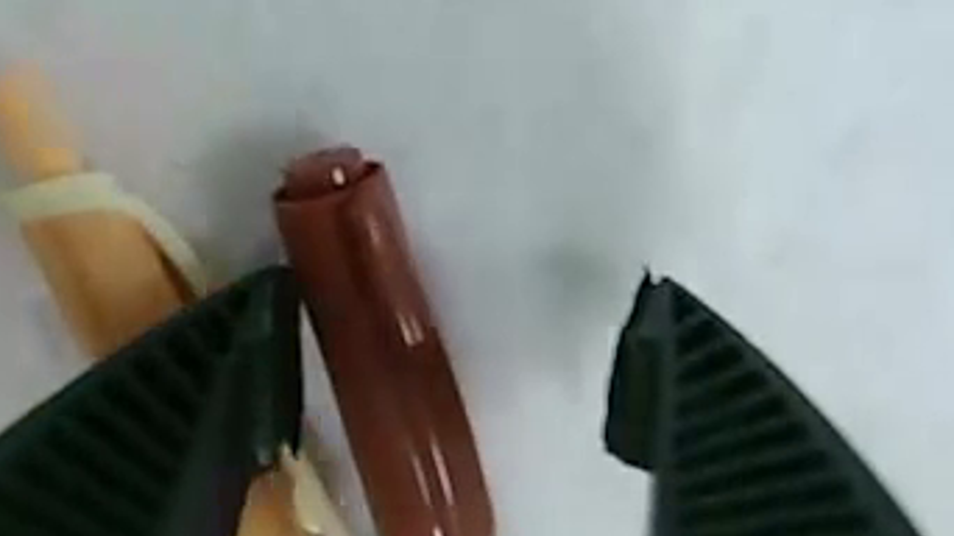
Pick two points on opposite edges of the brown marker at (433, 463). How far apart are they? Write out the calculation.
Real span ≈ 1.2 cm
Opposite edges: (365, 486), (476, 450)
Apparent span = √((476 − 365)² + (486 − 450)²) = 117 px
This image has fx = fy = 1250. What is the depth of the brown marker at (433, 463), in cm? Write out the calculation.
Depth = focal length × real span ÷ apparent span = 1250 × 1.2 ÷ 117 = 12.8 cm
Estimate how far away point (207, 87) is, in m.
0.139
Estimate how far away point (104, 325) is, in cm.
13.7
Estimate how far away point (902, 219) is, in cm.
14.9
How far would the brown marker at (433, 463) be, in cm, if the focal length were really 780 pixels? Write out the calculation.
Depth = focal length × real span ÷ apparent span = 780 × 1.2 ÷ 117 = 8.0 cm
